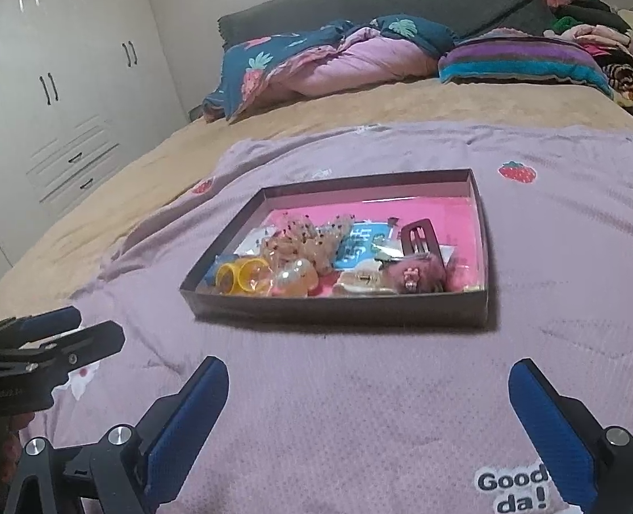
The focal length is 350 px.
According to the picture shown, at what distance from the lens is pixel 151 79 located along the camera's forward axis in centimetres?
239.0

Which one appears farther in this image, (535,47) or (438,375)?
(535,47)

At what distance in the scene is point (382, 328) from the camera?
0.942 feet

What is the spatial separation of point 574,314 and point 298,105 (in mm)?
1269

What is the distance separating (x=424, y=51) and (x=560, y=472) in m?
1.412

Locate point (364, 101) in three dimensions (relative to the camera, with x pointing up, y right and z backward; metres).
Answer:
(0.510, 0.142, -1.053)

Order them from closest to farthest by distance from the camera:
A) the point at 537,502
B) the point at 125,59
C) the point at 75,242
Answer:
1. the point at 537,502
2. the point at 75,242
3. the point at 125,59

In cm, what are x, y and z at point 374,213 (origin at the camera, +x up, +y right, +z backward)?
(5.7, 7.4, -44.3)

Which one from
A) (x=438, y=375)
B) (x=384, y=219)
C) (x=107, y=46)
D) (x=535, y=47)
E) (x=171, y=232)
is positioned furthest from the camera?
(x=107, y=46)

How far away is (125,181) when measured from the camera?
1156 mm

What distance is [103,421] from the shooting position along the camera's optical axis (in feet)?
0.917

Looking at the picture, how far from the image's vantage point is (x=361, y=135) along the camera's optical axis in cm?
69.1

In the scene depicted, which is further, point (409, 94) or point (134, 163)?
point (134, 163)

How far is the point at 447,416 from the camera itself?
204 mm

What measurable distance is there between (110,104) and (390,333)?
107.10 inches

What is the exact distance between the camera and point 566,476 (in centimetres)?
5.6

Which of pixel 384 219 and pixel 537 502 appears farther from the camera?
pixel 384 219

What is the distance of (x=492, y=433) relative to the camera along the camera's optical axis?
183mm

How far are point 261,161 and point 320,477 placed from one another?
62.7 centimetres

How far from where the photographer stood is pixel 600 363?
18.4 cm

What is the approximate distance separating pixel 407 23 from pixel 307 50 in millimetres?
407

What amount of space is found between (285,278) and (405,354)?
13.1cm

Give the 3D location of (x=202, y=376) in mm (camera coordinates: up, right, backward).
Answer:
(-36, -36, -100)
